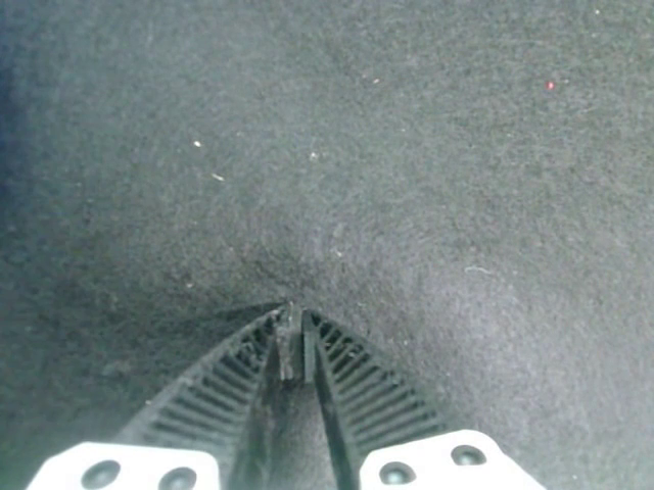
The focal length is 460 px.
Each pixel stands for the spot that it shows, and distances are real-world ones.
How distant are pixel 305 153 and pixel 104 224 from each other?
0.066 metres

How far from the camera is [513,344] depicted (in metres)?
0.156

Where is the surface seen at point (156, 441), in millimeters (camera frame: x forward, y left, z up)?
(80, 28, -35)

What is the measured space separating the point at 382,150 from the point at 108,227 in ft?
0.295

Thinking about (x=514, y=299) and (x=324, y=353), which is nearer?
(x=324, y=353)

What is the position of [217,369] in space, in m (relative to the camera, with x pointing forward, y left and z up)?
(0.097, 0.022, -0.027)

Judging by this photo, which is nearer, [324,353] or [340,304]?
[324,353]

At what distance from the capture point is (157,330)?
0.475ft

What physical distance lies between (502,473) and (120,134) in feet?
0.439

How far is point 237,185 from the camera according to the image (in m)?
0.148

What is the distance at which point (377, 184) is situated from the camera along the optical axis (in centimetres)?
15.3

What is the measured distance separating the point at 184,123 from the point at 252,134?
21 millimetres

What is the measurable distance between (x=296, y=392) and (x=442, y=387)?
0.053m

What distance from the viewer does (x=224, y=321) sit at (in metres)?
0.147

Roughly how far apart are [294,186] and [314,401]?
6.6cm

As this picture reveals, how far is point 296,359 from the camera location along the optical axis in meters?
0.130

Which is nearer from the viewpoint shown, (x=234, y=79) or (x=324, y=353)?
(x=324, y=353)

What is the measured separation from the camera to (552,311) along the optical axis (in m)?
0.158

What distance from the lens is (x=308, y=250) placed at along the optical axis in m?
0.151

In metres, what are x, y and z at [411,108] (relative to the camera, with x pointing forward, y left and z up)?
(0.154, -0.030, 0.043)

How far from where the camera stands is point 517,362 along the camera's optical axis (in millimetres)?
156
